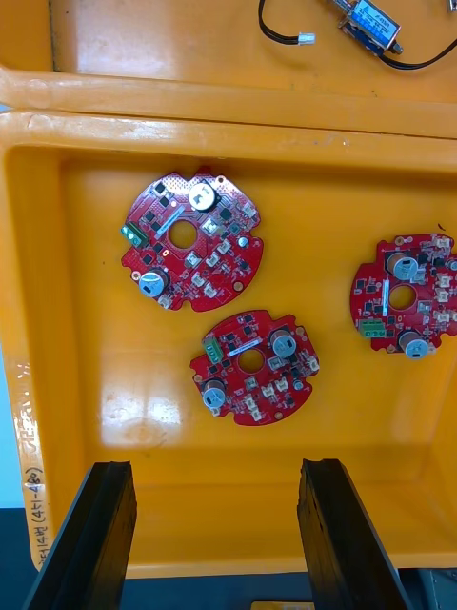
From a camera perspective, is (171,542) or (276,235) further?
(171,542)

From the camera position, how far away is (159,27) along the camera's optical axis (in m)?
0.212

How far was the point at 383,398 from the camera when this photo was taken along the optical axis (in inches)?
12.16

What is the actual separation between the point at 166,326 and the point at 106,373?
0.060m

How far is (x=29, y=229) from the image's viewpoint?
0.197 metres

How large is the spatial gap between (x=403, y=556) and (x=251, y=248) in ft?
0.862

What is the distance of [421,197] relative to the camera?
25.5 cm

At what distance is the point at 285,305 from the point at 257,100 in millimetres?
145

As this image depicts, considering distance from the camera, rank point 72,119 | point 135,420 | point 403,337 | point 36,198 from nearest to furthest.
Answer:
point 72,119 → point 36,198 → point 403,337 → point 135,420

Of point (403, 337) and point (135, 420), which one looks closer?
point (403, 337)

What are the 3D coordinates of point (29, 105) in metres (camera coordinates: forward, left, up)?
(0.165, 0.085, 0.085)

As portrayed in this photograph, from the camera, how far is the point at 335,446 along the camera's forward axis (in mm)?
322

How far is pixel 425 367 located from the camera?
301 mm

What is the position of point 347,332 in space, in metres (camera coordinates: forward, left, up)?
(0.285, -0.098, -0.028)

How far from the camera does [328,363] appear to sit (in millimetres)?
293

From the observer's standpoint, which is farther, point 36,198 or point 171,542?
point 171,542

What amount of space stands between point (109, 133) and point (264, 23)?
12.3 centimetres

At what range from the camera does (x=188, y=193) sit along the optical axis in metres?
0.235

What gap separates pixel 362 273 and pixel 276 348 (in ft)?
0.270

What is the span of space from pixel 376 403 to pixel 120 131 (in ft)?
0.915

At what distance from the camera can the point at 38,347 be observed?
21.1 cm

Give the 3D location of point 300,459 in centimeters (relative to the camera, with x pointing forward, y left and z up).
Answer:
(32.4, -7.1, -14.3)

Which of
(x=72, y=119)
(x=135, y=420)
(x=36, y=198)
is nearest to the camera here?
(x=72, y=119)
